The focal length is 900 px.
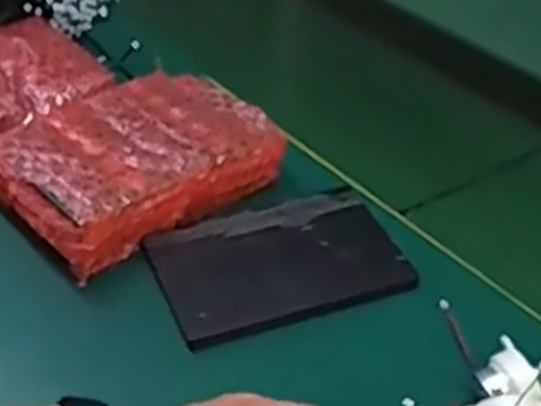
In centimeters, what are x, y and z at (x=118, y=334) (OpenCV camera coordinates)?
(-10.6, 9.1, 61.7)

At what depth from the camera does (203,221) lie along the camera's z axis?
60.2 centimetres

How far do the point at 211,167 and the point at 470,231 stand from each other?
0.20m

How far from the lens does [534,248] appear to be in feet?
2.24

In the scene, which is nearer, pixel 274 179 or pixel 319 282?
pixel 319 282

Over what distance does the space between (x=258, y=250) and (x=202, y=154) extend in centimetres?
7.4

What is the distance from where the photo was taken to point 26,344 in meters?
0.59

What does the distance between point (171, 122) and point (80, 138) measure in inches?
2.55

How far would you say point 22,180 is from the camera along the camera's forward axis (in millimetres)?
577

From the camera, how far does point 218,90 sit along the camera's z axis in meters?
0.68

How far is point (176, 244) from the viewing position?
1.879ft

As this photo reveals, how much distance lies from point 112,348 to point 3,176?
0.14 metres

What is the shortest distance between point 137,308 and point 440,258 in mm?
208

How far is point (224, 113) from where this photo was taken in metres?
0.64

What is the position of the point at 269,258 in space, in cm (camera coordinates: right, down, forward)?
(-0.1, 3.6, 57.3)

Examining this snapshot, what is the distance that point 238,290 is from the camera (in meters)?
0.55

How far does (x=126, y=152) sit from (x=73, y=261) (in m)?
0.09

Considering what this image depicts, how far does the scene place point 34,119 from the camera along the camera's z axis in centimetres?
62.6

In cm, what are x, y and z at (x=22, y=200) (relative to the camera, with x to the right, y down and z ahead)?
(-16.2, -0.2, 57.8)
